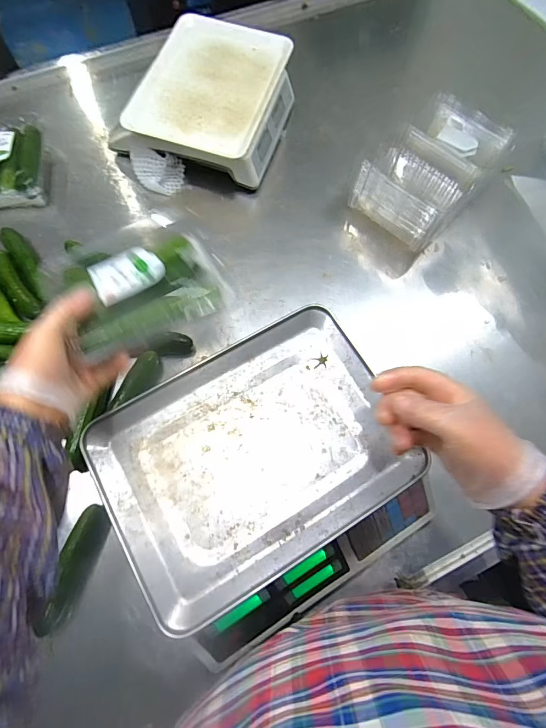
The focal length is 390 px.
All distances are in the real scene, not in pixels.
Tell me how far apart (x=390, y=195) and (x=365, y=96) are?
36.3 centimetres

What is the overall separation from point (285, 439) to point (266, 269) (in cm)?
32.1

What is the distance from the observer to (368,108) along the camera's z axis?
762 millimetres

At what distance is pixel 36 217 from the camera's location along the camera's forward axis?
2.174 feet

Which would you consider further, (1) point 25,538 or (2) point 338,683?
(1) point 25,538

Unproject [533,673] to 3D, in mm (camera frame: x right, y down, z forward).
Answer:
(133, 158, 198)

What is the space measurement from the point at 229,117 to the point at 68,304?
1.541 ft

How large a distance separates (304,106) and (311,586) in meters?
0.843

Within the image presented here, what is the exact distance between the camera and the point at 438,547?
0.518 m

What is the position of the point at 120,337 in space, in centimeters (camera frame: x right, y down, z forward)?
(-14.2, -2.4, 36.2)

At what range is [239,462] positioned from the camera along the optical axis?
43.7 cm

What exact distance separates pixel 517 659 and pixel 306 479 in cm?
24.7

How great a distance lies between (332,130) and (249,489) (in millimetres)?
666

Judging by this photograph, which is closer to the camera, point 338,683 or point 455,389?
point 338,683

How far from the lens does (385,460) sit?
1.439 ft

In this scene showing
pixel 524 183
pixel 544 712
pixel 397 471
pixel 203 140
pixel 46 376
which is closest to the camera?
pixel 544 712

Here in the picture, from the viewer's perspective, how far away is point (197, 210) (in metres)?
0.687

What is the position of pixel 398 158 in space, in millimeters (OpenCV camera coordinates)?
(212, -346, 653)

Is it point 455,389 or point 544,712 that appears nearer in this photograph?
point 544,712

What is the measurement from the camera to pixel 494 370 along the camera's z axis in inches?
23.21

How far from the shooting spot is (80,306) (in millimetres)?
353

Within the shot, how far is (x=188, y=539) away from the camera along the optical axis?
0.411 metres

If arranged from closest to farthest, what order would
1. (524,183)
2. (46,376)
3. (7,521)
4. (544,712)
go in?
(544,712)
(7,521)
(46,376)
(524,183)
